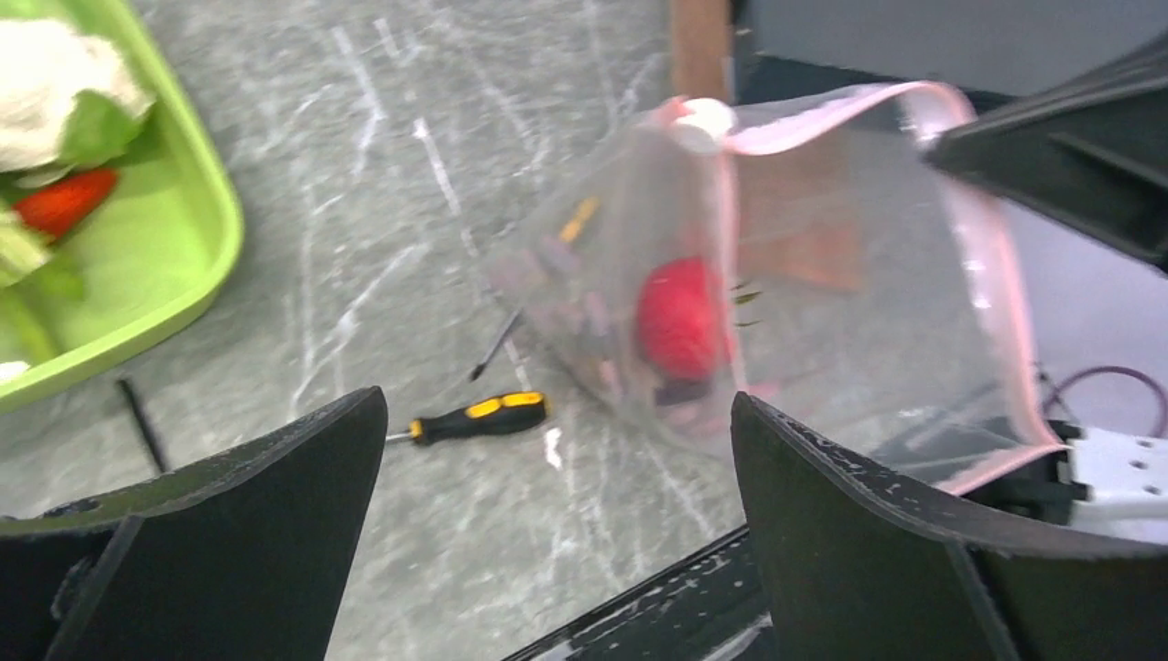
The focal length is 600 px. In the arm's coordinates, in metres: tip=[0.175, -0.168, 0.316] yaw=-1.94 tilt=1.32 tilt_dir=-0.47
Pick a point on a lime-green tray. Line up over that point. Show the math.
Lime-green tray: at (156, 244)
Going straight down, the gripper lands at: (404, 520)
Error right in the picture ≈ -0.191 m
Error up in the picture ≈ 0.172 m
Picture right, in the arm's axes = (cos(yaw), sin(yaw)) = (cos(-1.94), sin(-1.94)) = (-0.361, -0.933)
Picture up, in the arm's axes = (-sin(yaw), cos(yaw)) = (0.933, -0.361)
Move = error right * picture right + error up * picture up = -0.191 * (-0.361, -0.933) + 0.172 * (0.933, -0.361) = (0.229, 0.116) m
Target = tip + move = (0.175, -0.168) + (0.229, 0.116) = (0.404, -0.052) m
Length of the move = sqrt(0.229^2 + 0.116^2) = 0.257 m
Already lined up (within 0.02 m)? 0.257 >= 0.02, so no
